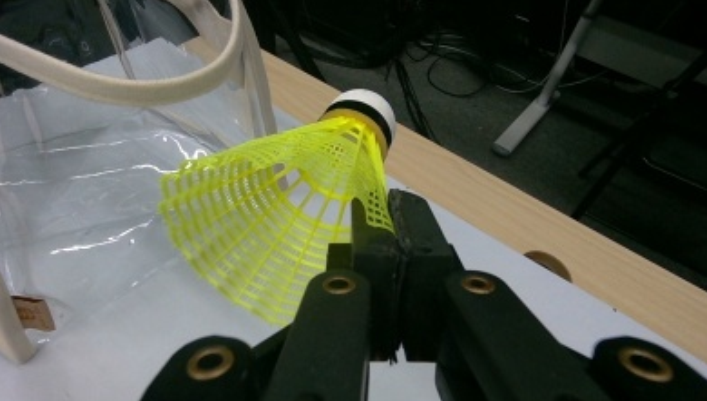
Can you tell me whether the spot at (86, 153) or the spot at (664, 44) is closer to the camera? the spot at (86, 153)
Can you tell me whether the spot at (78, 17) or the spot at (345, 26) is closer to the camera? the spot at (78, 17)
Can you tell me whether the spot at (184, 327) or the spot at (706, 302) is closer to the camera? the spot at (184, 327)
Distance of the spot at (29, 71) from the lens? roughly 140 millimetres
